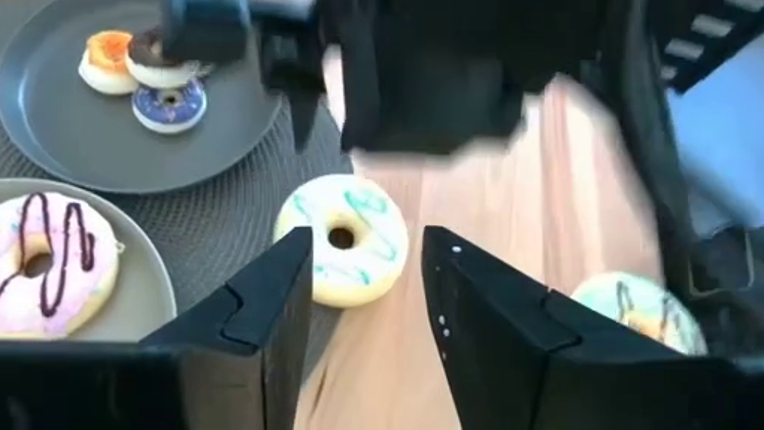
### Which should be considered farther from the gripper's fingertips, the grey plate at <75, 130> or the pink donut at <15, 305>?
The grey plate

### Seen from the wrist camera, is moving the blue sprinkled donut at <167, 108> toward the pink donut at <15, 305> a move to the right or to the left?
Left

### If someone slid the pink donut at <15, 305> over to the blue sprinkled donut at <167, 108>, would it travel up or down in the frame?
Up

